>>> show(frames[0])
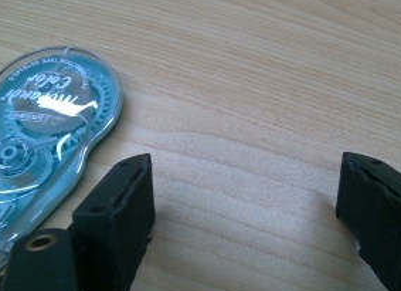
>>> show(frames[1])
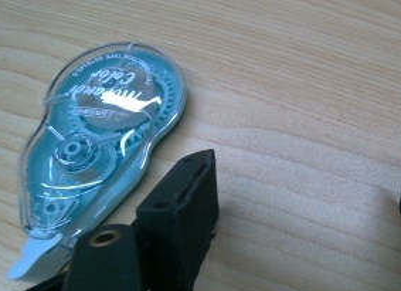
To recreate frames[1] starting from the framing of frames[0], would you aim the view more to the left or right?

left

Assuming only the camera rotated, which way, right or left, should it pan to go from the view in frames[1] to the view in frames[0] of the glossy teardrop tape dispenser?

right

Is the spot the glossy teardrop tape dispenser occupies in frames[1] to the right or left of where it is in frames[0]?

right

